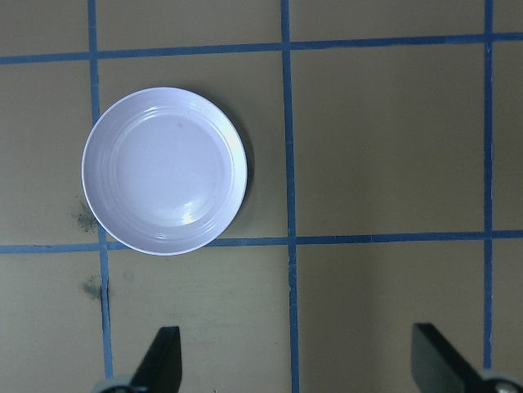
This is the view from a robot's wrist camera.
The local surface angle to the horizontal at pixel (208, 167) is 0 degrees.
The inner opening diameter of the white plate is 7 in.
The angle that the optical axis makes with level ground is 86 degrees.
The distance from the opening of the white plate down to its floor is 1 in.
